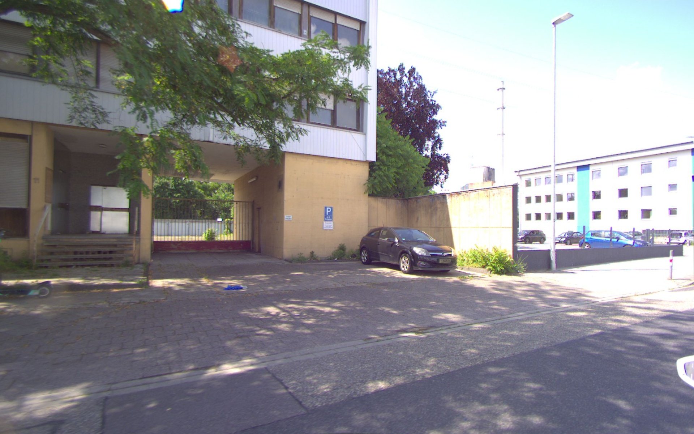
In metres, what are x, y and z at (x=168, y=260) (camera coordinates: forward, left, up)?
(13.07, 6.64, -1.43)

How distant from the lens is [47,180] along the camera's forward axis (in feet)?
36.5

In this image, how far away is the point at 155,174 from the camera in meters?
5.92

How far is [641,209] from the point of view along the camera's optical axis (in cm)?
5105

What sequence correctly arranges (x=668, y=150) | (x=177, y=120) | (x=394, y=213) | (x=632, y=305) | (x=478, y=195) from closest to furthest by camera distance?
(x=177, y=120)
(x=632, y=305)
(x=478, y=195)
(x=394, y=213)
(x=668, y=150)

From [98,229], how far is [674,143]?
6131cm

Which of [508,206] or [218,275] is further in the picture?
[508,206]

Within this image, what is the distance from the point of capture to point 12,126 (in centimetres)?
1029

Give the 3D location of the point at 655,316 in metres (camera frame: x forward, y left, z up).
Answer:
(6.53, -5.61, -1.71)

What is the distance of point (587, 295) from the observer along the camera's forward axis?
28.8 feet

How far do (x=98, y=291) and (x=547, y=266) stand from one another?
13.5 meters

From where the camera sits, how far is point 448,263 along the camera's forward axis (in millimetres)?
10858

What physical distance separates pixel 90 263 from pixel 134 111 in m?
8.23

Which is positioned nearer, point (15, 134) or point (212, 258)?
point (15, 134)

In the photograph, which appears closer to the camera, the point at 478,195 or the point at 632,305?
the point at 632,305

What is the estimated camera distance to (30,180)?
1045 cm

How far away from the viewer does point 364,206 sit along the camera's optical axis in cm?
1603

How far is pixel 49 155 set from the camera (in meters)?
11.4

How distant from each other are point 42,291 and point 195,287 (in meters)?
2.68

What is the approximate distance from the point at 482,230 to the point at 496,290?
14.1ft

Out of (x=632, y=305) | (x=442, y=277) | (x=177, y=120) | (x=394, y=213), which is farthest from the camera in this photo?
(x=394, y=213)

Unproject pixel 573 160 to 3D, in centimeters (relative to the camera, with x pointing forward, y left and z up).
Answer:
(5763, -3619, 915)

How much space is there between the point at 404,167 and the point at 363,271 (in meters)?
7.23
